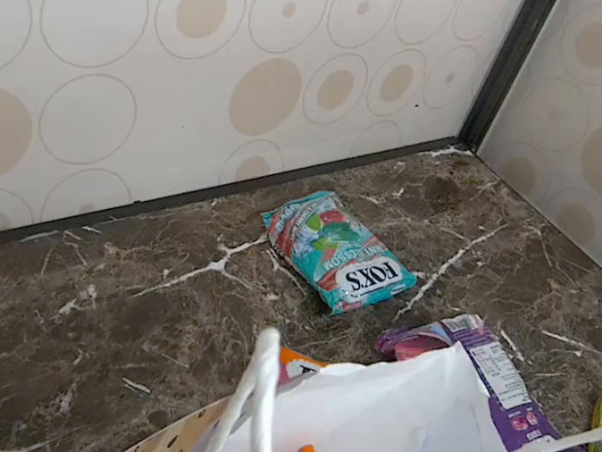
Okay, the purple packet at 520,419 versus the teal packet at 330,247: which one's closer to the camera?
the purple packet
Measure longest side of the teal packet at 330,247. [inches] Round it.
6 in
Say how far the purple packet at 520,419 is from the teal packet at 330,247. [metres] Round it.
0.23 m
